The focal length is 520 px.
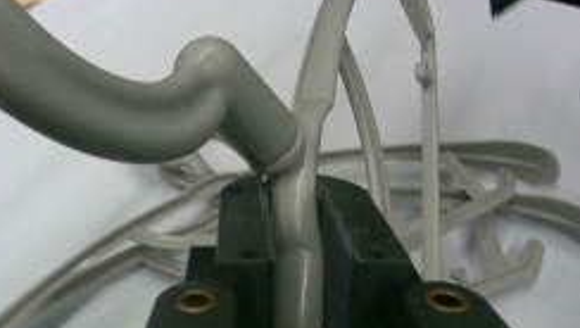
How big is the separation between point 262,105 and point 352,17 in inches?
16.71

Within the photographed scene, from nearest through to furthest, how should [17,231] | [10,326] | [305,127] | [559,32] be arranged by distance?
1. [305,127]
2. [10,326]
3. [17,231]
4. [559,32]

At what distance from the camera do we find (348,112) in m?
0.411

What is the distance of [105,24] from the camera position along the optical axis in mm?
462

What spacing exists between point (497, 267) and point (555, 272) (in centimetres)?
3.5

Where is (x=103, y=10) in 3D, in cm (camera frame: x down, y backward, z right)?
(-14.4, -47.6, -17.6)

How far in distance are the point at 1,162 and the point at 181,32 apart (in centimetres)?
19.6

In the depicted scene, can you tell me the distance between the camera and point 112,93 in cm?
6.7

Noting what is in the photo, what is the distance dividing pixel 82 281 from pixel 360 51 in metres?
0.300

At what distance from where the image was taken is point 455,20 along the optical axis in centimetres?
49.8

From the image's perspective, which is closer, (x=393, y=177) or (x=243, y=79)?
(x=243, y=79)

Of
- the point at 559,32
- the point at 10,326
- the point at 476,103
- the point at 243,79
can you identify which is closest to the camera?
the point at 243,79

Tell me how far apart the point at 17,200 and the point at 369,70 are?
0.292m

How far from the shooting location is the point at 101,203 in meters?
0.334

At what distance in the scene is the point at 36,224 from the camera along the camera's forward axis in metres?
0.318

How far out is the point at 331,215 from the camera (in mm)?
93

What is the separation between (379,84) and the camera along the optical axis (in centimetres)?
43.4

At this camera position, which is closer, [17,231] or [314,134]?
[314,134]

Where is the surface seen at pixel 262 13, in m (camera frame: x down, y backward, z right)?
(-0.142, -0.492, -0.027)

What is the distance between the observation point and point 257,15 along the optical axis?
49.0 cm

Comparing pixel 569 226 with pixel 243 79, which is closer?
pixel 243 79

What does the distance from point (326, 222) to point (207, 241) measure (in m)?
0.227

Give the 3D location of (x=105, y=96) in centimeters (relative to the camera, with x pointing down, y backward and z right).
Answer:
(-0.9, -6.6, -2.4)
